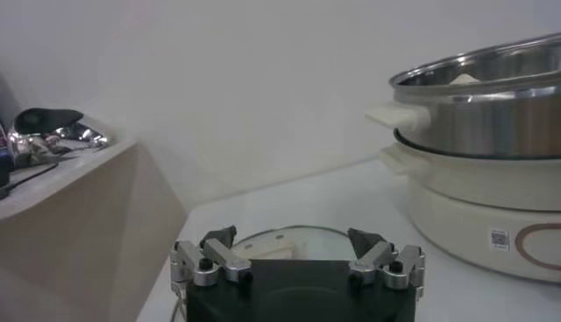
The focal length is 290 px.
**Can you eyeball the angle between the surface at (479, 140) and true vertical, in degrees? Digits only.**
1

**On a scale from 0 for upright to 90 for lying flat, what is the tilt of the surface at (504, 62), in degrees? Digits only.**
6

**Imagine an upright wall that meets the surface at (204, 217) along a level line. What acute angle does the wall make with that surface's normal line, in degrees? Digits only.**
0

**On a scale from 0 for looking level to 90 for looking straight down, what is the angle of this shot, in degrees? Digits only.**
19

